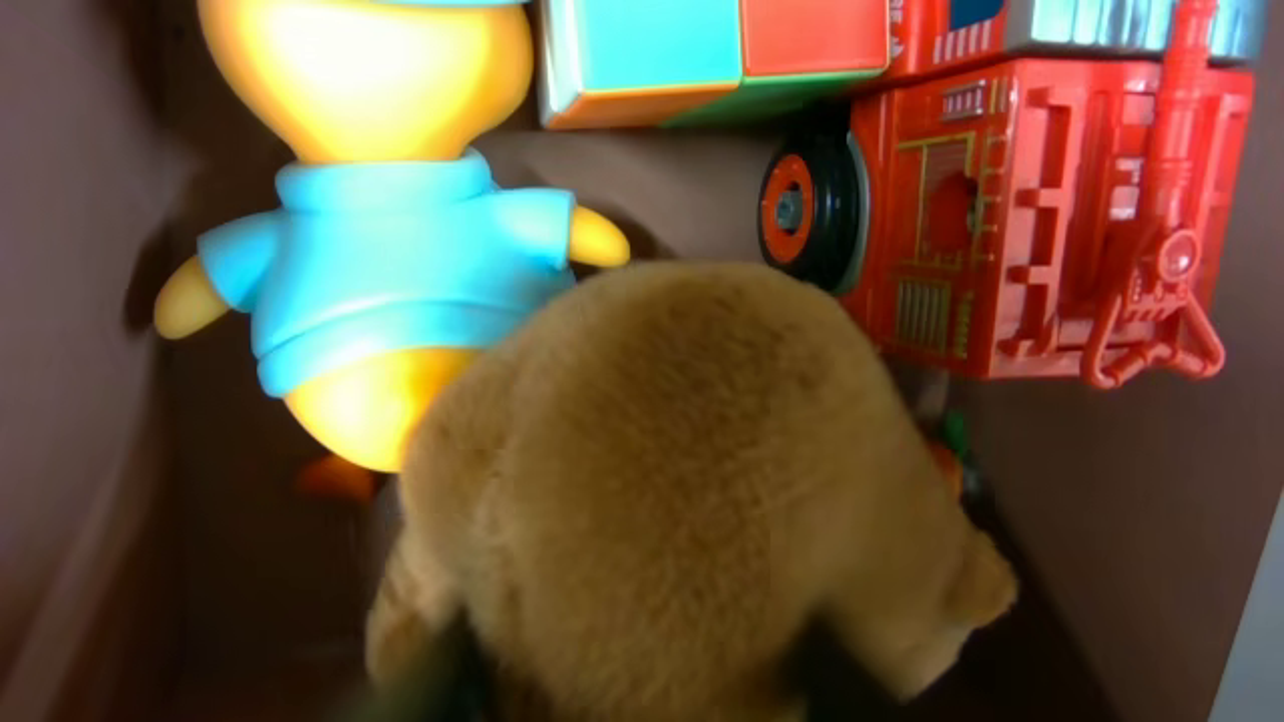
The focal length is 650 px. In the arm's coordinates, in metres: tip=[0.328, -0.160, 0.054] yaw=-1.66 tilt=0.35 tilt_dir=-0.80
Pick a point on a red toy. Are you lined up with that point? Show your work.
Red toy: pixel (1010, 237)
Spot straight below the gripper: (637, 592)
Gap right in the image ~ 0.056 m
Gap up in the image ~ 0.052 m
Image right, in the arm's axes = (cos(yaw), sin(yaw)) = (cos(-1.66), sin(-1.66)) = (-0.089, -0.996)
Image up, in the arm's axes = (-sin(yaw), cos(yaw)) = (0.996, -0.089)
Move = gap right * image right + gap up * image up = 0.056 * (-0.089, -0.996) + 0.052 * (0.996, -0.089) = (0.047, -0.060) m
Target = tip + move = (0.328, -0.160) + (0.047, -0.060) = (0.375, -0.220) m
Distance to move = sqrt(0.047**2 + (-0.060)**2) = 0.076 m
Lined up (within 0.02 m)? 0.076 >= 0.02, so no
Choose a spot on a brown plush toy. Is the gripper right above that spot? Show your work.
Brown plush toy: pixel (679, 500)
Spot straight below the gripper: (637, 592)
Gap right in the image ~ 0.000 m
Gap up in the image ~ 0.023 m
Image right, in the arm's axes = (cos(yaw), sin(yaw)) = (cos(-1.66), sin(-1.66)) = (-0.089, -0.996)
Image up, in the arm's axes = (-sin(yaw), cos(yaw)) = (0.996, -0.089)
Move = gap right * image right + gap up * image up = 0.000 * (-0.089, -0.996) + 0.023 * (0.996, -0.089) = (0.023, -0.002) m
Target = tip + move = (0.328, -0.160) + (0.023, -0.002) = (0.351, -0.162) m
Distance to move = sqrt(0.023**2 + (-0.002)**2) = 0.023 m
Lined up (within 0.02 m)? 0.023 >= 0.02, so no
